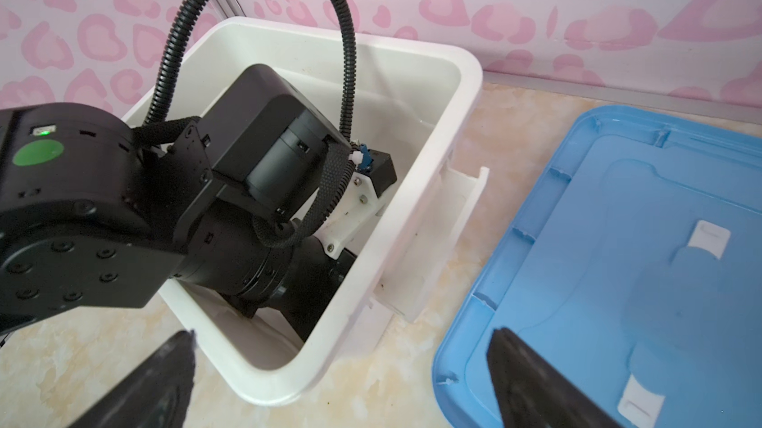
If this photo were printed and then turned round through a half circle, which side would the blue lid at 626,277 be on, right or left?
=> left
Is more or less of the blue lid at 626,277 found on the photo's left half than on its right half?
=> less
